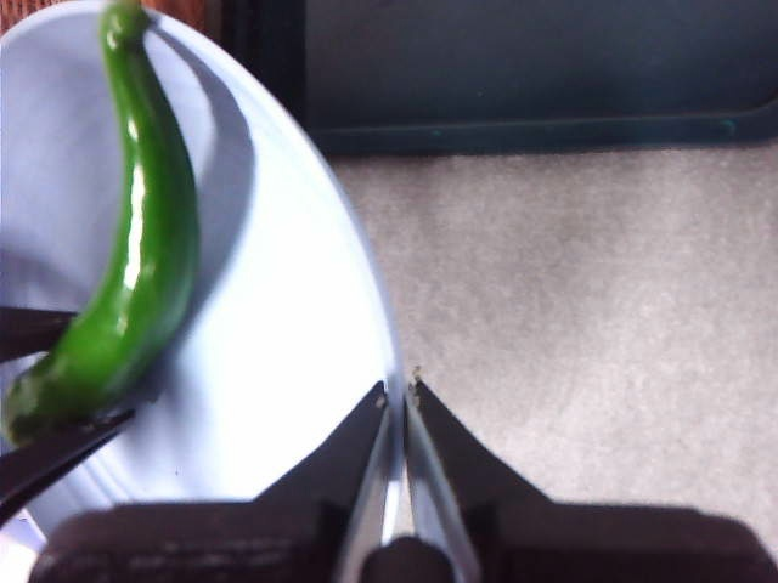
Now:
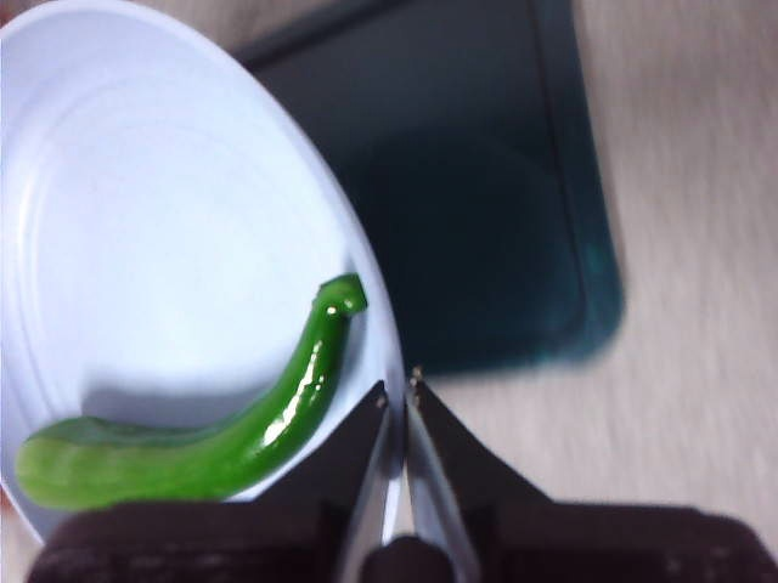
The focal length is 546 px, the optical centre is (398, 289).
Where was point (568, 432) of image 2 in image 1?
[724, 224]
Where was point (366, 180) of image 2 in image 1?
out of view
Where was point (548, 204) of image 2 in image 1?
out of view
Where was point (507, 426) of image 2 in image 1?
[651, 212]
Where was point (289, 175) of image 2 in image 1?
out of view
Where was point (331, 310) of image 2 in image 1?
moved
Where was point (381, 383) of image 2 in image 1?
on the gripper
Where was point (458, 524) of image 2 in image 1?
on the gripper
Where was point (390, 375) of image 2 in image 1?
moved
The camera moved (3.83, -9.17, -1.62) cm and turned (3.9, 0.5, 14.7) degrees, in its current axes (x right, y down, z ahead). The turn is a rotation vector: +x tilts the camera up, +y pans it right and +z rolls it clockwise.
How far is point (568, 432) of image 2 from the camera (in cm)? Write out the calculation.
Match in image 1: (724, 224)
Lens distortion: small
Corrected for the turn = (724, 224) rotated by (-3.9, -0.5, -14.7) degrees = (692, 183)
Parallax in y = 183 - 432 = -249 px
Pixels from centre = 183 - 289 = -106 px
Depth = (focal length · move down - pixels from centre · move ahead) / parallax = (546 · (-9.17) - (-106) · (-1.62)) / (-249) = (-5006.82 - 171.72) / (-249) = -5178.54 / (-249) = 20.8 cm
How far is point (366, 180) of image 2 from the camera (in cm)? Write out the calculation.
Match in image 1: out of view, so can't triangulate
Depth ≈ 23.1 cm
